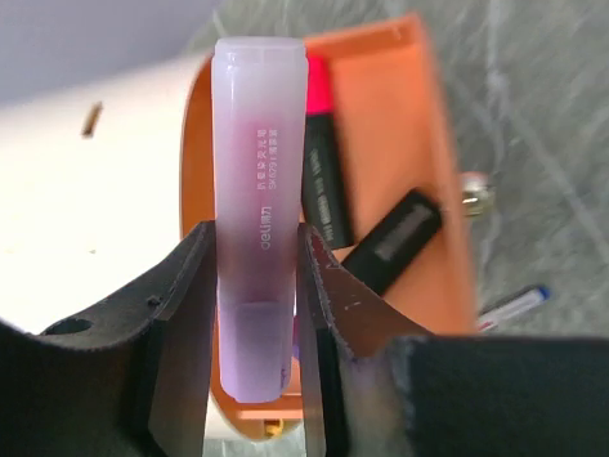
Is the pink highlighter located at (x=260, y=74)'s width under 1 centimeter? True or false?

false

